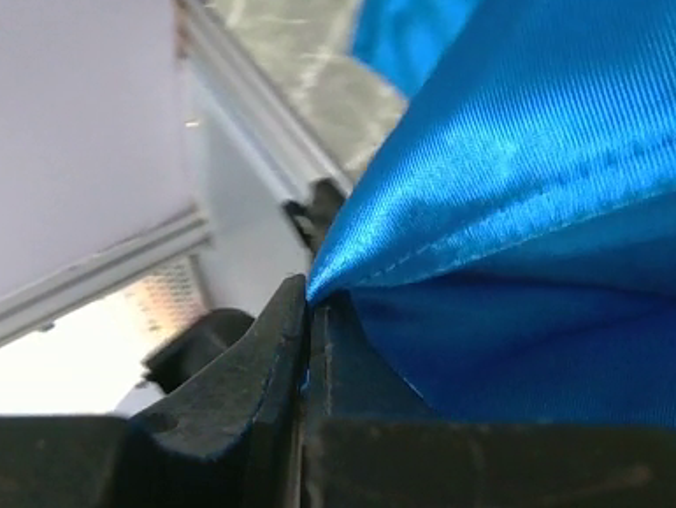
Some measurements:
The point at (304, 181) nearer to the lens than the point at (234, 208)?
=> Yes.
How far into the scene is the point at (197, 299), counting from the camera? Measure in metres. Leave out the unit.
=> 0.889
Let me know the depth of the point at (222, 410). Measure in metres. Leave out the unit.
=> 0.080
Tell me the distance between the point at (304, 181) and the point at (480, 130). Measure in metres. Leave out the unit.
=> 0.351
